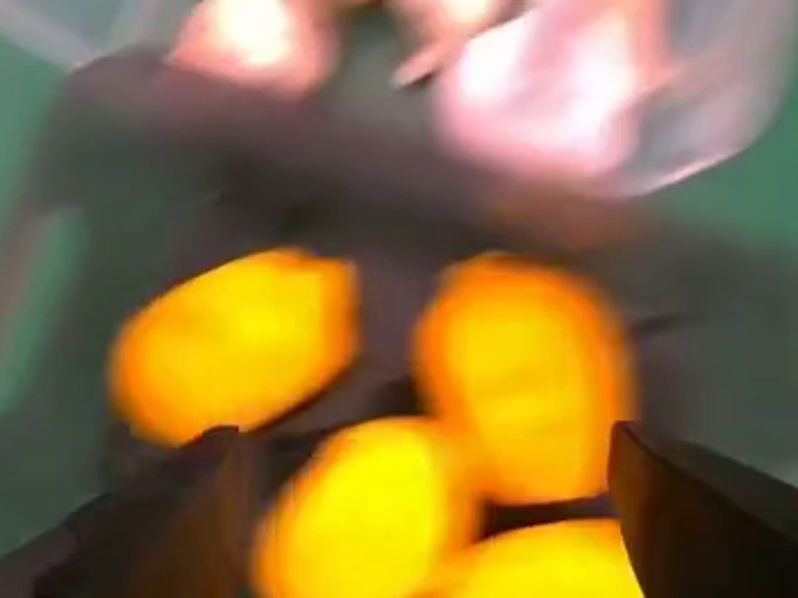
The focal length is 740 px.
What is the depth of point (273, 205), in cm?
26.1
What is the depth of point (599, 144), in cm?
23.5
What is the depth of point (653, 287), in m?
0.244
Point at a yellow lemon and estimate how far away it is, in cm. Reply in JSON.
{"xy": [376, 512], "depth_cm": 20.3}
